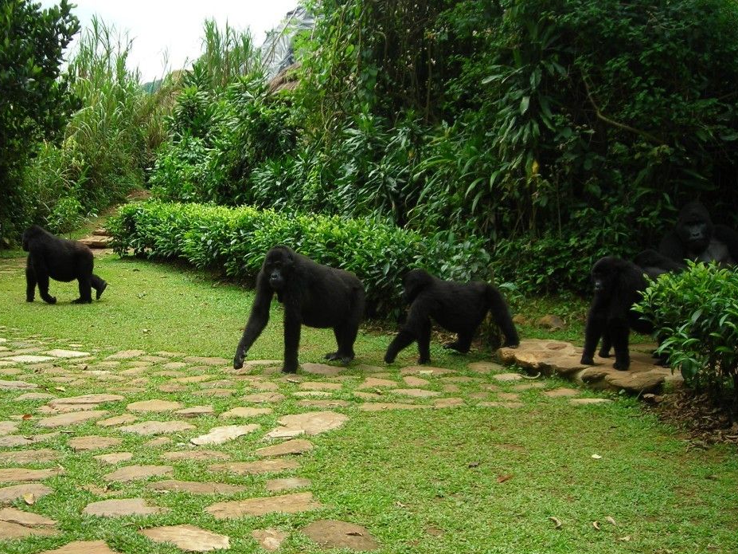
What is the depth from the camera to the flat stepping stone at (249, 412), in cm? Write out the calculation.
Edges: (222, 413), (272, 411)
Real size across the line of sight: about 36.3 cm
Size in pixels = sqrt((272 - 222)^2 + (413 - 411)^2) = 50 px
Focal length: about 770 px
Depth = focal length * real size / size in pixels = 770 * 36.3 / 50 = 559.0 cm
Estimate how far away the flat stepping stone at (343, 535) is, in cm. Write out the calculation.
Edges: (301, 531), (374, 538)
Real size across the line of sight: about 33.5 cm
Size in pixels = sqrt((374 - 301)^2 + (538 - 531)^2) = 73 px
Depth = focal length * real size / size in pixels = 770 * 33.5 / 73 = 353.4 cm
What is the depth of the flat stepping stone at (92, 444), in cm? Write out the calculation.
Edges: (68, 443), (121, 441)
Real size across the line of sight: about 33.6 cm
Size in pixels = sqrt((121 - 68)^2 + (443 - 441)^2) = 53 px
Depth = focal length * real size / size in pixels = 770 * 33.6 / 53 = 488.2 cm
